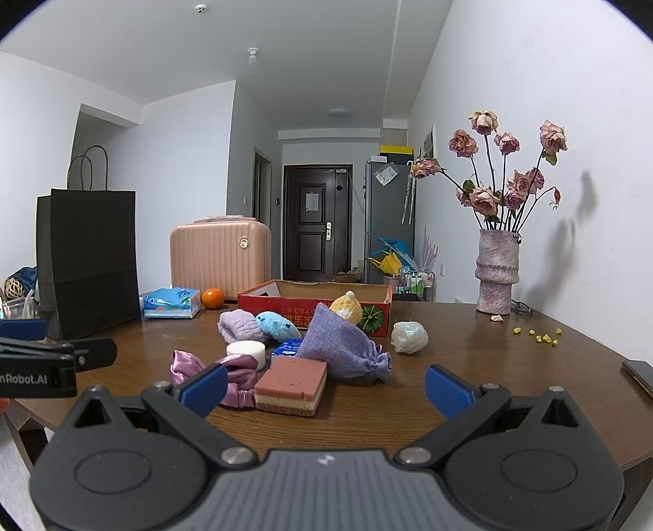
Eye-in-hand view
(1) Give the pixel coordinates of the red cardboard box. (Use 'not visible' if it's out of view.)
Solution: column 286, row 304
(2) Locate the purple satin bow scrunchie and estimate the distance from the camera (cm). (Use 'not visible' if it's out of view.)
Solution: column 239, row 376, 34.5 centimeters
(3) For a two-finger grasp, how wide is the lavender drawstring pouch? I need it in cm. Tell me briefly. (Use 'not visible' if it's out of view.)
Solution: 7.9 centimeters, roughly.
